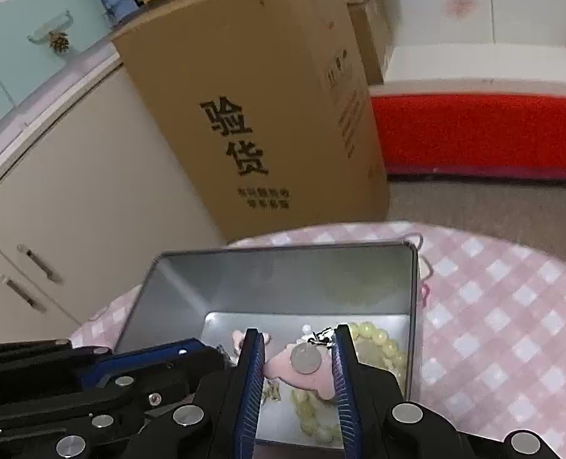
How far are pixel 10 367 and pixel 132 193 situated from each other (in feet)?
2.744

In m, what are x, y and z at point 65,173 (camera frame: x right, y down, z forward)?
(-0.463, -0.124, 0.724)

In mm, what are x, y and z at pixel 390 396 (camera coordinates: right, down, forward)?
(26, 40, 85)

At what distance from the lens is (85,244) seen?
2.574ft

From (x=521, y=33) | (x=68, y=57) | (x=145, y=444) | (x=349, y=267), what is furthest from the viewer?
(x=521, y=33)

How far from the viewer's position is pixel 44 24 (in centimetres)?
69.3

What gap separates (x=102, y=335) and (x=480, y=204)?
45.98 inches

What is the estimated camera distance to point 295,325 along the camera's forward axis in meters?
0.233

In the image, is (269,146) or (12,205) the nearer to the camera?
(12,205)

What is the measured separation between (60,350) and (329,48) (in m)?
0.761

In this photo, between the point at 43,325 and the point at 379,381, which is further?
the point at 43,325

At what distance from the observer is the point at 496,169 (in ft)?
3.532

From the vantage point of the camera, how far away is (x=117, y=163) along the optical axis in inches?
33.58

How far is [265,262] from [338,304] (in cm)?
5.0

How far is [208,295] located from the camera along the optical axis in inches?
9.47

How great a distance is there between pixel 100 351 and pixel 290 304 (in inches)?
4.46

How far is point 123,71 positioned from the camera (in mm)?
831

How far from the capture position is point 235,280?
220 millimetres

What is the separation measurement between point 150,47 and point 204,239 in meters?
0.601

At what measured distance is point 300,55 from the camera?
0.669m

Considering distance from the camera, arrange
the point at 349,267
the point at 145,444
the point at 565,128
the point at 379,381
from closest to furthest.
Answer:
the point at 145,444
the point at 379,381
the point at 349,267
the point at 565,128

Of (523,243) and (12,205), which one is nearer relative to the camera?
(12,205)

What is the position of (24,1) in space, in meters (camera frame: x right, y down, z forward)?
(-0.601, -0.538, 0.628)
